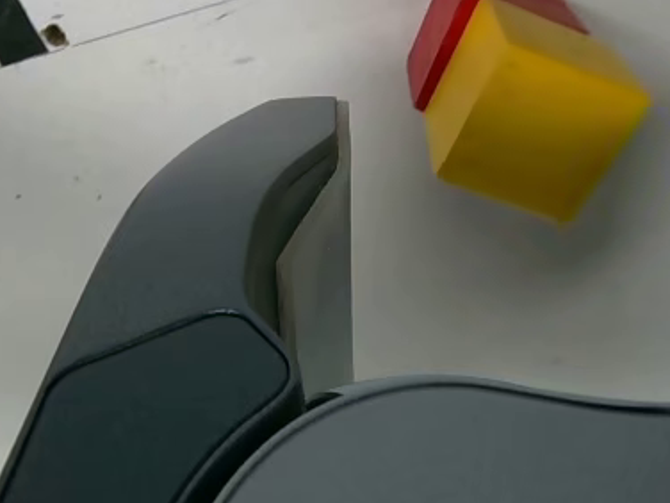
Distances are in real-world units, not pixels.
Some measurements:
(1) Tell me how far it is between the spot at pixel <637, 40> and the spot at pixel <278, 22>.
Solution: 4.7 inches
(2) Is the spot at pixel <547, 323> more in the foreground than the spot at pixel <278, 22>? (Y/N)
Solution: N
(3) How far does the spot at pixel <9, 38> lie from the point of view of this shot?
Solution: 9.2 inches
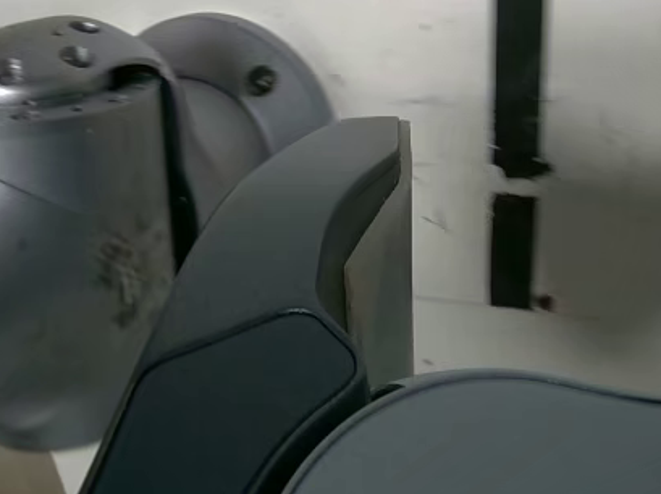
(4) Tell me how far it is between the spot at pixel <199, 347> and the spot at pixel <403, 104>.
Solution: 7.4 inches
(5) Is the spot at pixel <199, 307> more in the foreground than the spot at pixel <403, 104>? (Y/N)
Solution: Y
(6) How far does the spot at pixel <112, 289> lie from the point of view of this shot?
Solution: 7.7 inches
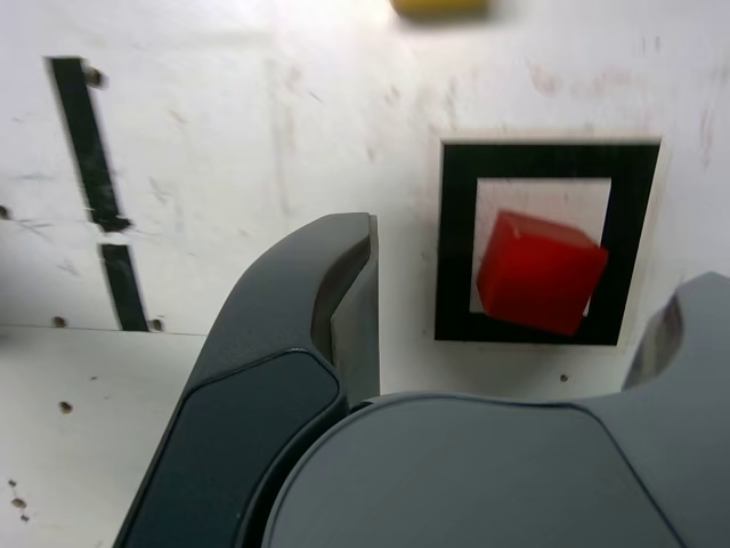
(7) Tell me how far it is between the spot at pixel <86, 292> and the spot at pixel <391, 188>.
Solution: 7.3 inches
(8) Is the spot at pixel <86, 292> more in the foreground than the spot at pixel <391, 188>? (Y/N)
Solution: N
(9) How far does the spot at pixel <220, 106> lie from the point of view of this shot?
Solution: 7.9 inches
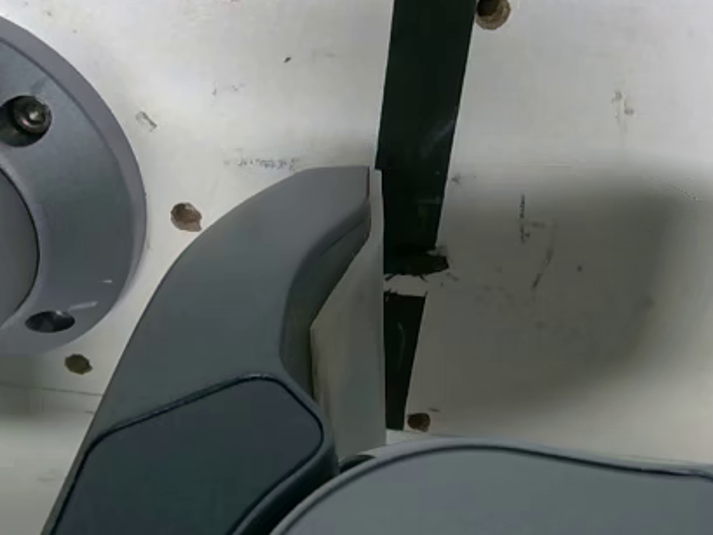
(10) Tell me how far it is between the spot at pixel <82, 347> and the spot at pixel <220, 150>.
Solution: 3.2 inches
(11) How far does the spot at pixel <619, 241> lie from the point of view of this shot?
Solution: 7.2 inches
